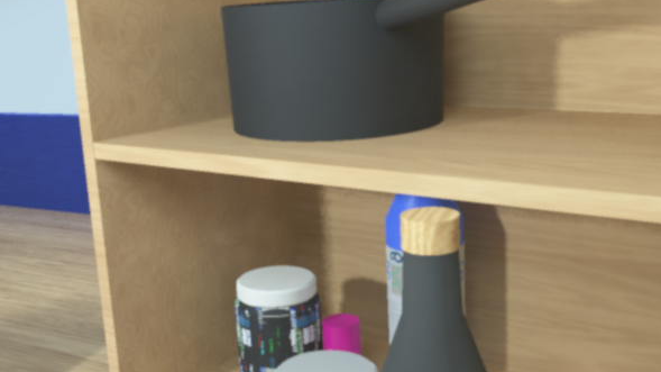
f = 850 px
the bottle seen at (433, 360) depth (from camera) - 17.1 inches
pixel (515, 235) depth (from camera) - 28.2 inches
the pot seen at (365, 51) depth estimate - 22.8 inches
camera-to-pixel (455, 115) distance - 26.7 inches
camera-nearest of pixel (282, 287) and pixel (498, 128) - pixel (498, 128)
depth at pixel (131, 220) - 26.8 inches
